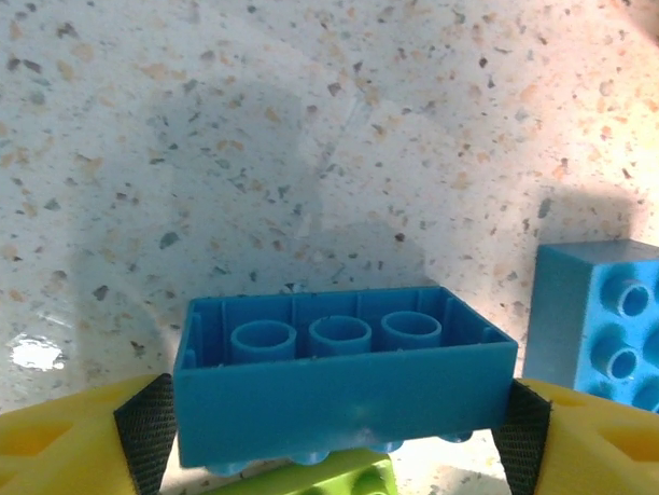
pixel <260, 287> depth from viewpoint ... 9.9 cm
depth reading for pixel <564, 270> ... 10.5 cm
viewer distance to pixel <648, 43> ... 10.6 cm
